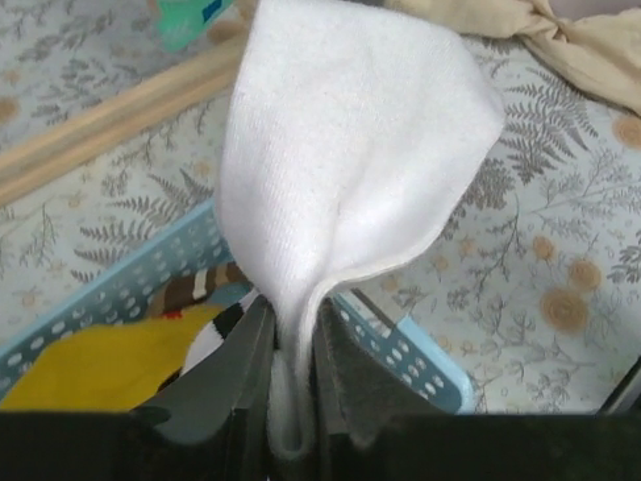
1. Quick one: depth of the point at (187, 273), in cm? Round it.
~41 centimetres
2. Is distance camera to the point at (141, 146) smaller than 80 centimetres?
yes
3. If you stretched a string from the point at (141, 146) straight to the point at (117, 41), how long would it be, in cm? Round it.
~13 centimetres
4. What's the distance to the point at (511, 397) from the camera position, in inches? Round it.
~17 inches
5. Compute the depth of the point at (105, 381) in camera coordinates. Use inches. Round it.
~12 inches
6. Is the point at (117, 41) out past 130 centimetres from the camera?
no
